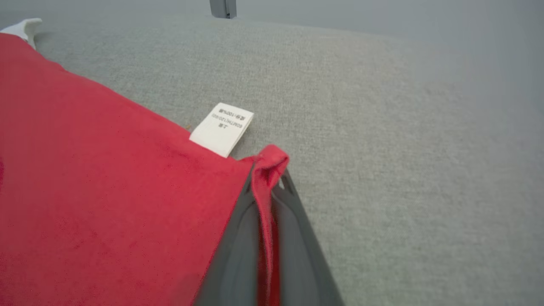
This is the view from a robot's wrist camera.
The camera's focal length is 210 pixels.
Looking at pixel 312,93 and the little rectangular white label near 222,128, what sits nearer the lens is the little rectangular white label near 222,128.
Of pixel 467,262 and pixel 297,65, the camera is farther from pixel 297,65.
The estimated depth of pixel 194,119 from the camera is 14 cm.
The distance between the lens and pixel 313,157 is 13 cm.
